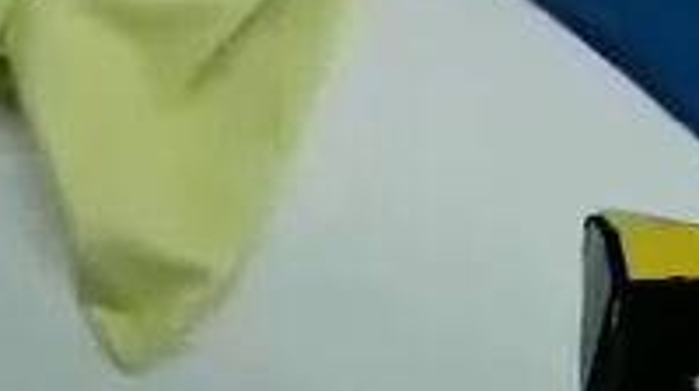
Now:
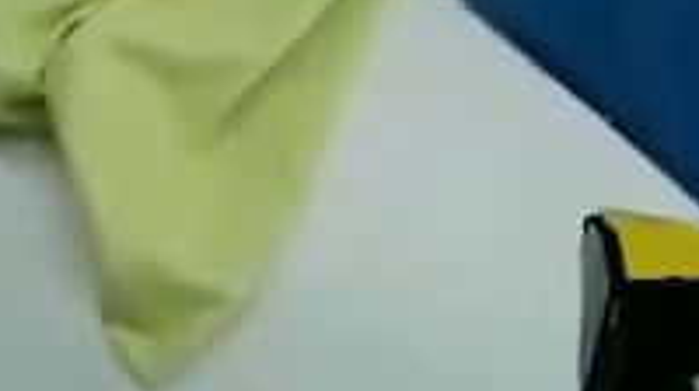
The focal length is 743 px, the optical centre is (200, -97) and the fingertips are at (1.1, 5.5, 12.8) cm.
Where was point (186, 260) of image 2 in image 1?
[163, 231]
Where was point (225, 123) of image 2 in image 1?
[202, 75]
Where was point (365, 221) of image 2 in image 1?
[355, 179]
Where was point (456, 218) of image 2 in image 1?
[451, 171]
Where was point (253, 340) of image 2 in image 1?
[239, 313]
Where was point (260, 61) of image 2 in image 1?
[238, 7]
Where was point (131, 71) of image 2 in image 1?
[98, 26]
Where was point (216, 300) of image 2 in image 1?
[198, 275]
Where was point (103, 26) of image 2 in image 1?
out of view
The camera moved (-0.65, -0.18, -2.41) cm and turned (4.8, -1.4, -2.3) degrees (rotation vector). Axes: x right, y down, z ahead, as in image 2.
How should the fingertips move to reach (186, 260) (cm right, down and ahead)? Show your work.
Same point in image 1: (163, 231)
Lens distortion: too large to triangulate
Estimated depth ~ 25.0 cm
Right of the camera ~ -0.5 cm
Down from the camera ~ 13.1 cm
From the fingertips = (right, down, depth) - fingertips = (-0.5, 13.1, 25.0) - (1.1, 5.5, 12.8) = (-1.6, 7.6, 12.2) cm
If I closed now, would that point be between the fingertips? no
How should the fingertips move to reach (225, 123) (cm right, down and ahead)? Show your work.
Same point in image 1: (202, 75)
Lens distortion: too large to triangulate
Estimated depth ~ 29.5 cm
Right of the camera ~ 1.0 cm
Down from the camera ~ 9.1 cm
From the fingertips = (right, down, depth) - fingertips = (1.0, 9.1, 29.5) - (1.1, 5.5, 12.8) = (-0.1, 3.6, 16.7) cm
If I closed now, would that point be between the fingertips? no
